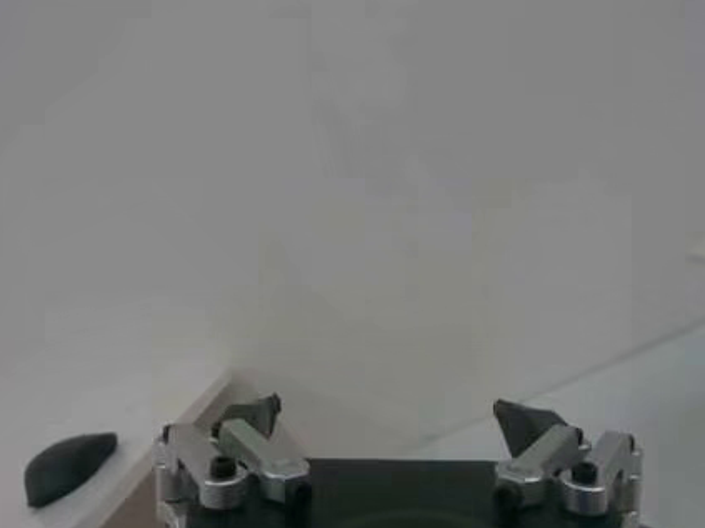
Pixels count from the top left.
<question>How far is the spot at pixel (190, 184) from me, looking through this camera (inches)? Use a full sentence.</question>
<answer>From where the picture was taken, the spot at pixel (190, 184) is about 25.7 inches away.</answer>
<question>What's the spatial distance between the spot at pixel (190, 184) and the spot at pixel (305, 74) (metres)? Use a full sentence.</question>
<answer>The distance from the spot at pixel (190, 184) to the spot at pixel (305, 74) is 0.185 metres.</answer>
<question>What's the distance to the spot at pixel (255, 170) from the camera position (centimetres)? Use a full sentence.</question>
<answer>Seen from the camera, the spot at pixel (255, 170) lies at a depth of 64.1 centimetres.</answer>
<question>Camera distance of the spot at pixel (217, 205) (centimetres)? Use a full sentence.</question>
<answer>The distance from the camera to the spot at pixel (217, 205) is 65.5 centimetres.</answer>
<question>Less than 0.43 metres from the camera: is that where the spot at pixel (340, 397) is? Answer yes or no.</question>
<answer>no</answer>
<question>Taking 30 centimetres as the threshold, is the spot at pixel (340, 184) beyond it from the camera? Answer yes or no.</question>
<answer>yes</answer>
